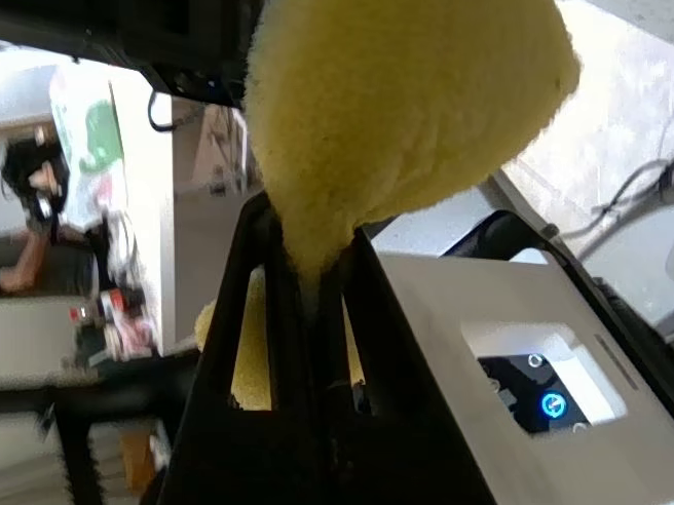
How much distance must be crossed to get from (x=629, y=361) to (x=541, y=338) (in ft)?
0.239

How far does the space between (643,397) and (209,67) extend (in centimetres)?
36.3

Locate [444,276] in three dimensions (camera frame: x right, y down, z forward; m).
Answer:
(0.054, 0.012, 0.359)

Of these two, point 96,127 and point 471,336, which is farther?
point 96,127

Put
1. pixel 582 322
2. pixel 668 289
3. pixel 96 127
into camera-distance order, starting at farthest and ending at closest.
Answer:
pixel 96 127
pixel 668 289
pixel 582 322

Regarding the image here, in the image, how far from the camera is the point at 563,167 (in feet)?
5.024

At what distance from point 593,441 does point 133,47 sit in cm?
37.0

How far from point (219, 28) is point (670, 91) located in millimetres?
1089

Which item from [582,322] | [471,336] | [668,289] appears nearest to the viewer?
[471,336]

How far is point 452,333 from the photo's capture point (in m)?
0.323

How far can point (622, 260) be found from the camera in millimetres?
1166

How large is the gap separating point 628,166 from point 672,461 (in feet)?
3.581

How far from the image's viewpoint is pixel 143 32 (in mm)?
445

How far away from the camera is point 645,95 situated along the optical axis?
53.19 inches

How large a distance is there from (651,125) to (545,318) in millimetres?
1071

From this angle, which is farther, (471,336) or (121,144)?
(121,144)

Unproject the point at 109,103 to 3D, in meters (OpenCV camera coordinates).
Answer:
(-0.555, -0.367, 1.551)

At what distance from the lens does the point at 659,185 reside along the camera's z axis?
3.620ft

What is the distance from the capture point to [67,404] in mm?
241

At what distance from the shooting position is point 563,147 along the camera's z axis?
60.03 inches

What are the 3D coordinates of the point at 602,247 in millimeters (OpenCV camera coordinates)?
(436, -10, 1192)

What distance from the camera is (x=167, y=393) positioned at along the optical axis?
266 mm
